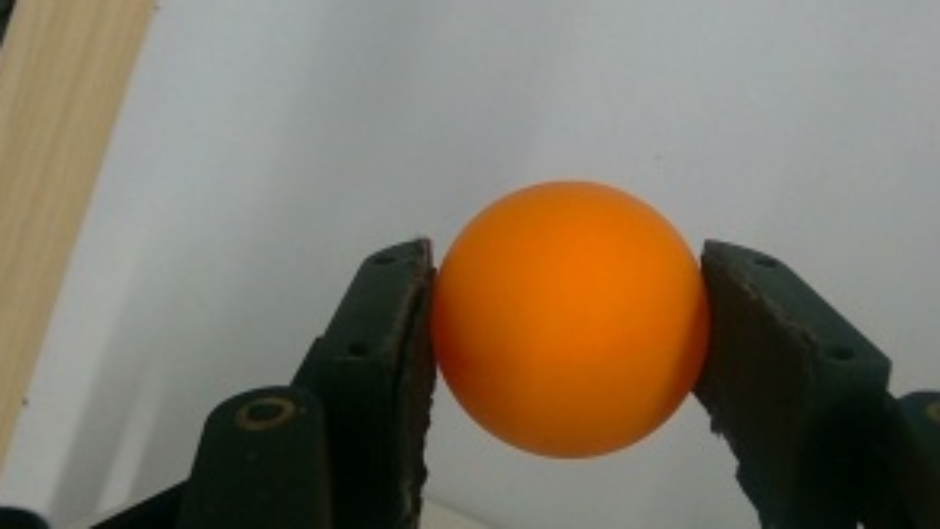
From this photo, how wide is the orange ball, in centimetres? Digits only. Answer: 3.4
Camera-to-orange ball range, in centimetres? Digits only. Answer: 7.8
